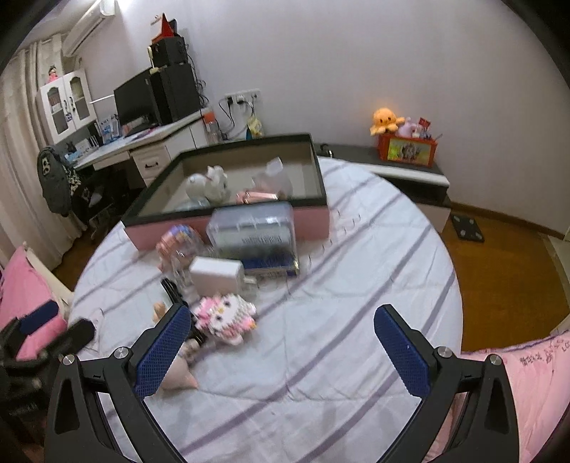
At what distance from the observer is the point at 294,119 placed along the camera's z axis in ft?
4.014

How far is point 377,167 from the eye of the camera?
1.006 metres

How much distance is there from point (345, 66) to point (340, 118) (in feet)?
1.128

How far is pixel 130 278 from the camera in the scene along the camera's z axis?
0.246 meters

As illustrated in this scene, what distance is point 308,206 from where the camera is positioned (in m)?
0.228

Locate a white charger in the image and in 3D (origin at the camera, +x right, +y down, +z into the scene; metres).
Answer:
[216,272], at (-0.060, 0.027, 0.197)

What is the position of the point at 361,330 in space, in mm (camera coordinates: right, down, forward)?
(70, 75, 172)

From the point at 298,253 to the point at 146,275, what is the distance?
19.8cm

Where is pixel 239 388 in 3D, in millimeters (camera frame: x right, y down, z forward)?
(-34, 116, 148)

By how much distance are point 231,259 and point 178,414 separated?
0.171 metres

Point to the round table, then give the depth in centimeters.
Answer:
(356, 285), 20.6 centimeters

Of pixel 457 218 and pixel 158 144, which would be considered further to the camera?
pixel 457 218

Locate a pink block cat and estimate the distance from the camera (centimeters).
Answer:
(226, 319), 17.3 centimeters

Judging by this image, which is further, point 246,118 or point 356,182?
point 246,118

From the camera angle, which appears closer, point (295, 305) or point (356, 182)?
point (295, 305)

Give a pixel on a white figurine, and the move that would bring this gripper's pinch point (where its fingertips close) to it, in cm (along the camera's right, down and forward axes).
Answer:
(210, 183), offset (-10.8, -12.8, 18.5)

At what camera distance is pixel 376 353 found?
0.505ft

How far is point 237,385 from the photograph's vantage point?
150mm

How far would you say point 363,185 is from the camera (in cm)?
32.9

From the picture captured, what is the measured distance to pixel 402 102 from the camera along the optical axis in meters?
0.946

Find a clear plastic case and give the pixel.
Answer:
(253, 232)

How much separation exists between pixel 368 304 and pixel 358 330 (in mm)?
29

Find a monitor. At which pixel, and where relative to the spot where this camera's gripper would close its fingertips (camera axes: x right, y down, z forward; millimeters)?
(143,96), offset (-990, -1097, 946)
